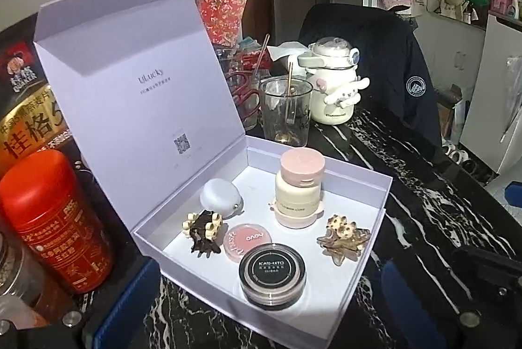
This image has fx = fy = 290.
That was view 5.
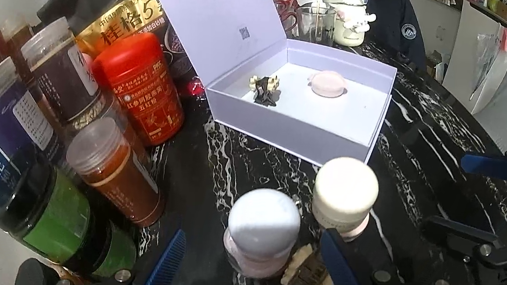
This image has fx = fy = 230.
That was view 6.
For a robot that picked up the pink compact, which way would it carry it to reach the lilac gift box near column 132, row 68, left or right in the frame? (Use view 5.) left
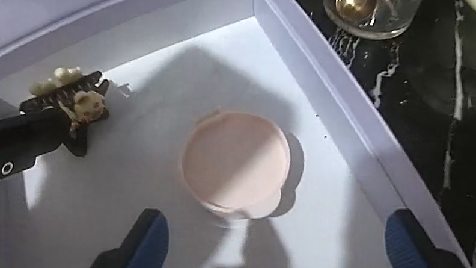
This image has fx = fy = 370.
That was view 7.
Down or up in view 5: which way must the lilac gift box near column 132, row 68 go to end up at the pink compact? down
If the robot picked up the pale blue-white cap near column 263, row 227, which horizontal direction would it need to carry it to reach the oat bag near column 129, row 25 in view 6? left
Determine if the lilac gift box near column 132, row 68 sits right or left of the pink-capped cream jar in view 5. left
